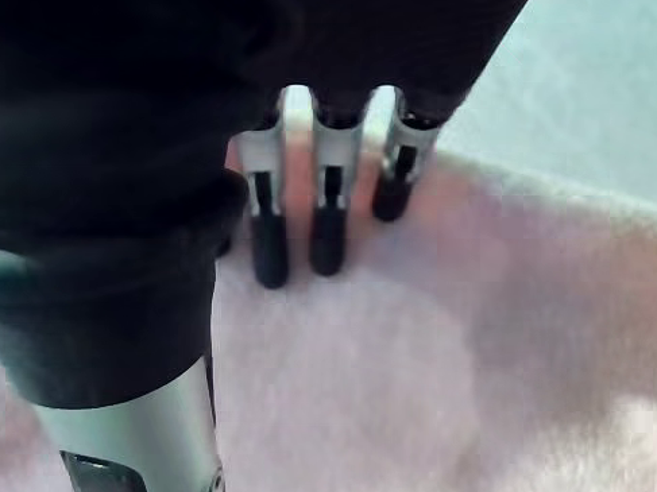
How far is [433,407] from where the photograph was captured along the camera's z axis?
152 millimetres

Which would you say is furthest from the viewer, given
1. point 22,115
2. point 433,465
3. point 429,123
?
point 433,465

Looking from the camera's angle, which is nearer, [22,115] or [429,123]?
[22,115]

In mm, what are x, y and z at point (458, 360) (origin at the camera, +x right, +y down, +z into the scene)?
(51, 45, 156)

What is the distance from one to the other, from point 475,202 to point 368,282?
0.055 metres

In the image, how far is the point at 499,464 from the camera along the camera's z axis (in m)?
0.147

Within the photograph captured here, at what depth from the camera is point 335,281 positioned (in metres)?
0.171

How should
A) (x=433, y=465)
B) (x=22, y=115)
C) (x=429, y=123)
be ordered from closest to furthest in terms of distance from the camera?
(x=22, y=115)
(x=429, y=123)
(x=433, y=465)

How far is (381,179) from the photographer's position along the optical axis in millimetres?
154

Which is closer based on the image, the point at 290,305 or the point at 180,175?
the point at 180,175

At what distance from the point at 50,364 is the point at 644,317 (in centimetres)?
18.8

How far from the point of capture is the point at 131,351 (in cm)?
6.2

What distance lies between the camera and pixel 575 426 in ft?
0.486

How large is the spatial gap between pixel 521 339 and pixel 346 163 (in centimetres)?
9.6

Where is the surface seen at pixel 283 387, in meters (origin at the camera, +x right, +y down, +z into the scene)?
(-0.018, 0.058, 0.163)

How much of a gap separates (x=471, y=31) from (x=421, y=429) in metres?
0.135

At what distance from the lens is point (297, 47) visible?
6.5 centimetres

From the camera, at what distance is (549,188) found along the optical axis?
6.65 inches

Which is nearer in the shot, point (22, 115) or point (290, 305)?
point (22, 115)

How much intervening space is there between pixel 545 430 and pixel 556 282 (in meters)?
0.057

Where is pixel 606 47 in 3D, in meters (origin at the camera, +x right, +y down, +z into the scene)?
(0.117, -0.083, 0.173)

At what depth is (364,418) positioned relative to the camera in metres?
0.153

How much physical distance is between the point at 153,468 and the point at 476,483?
12.5 cm
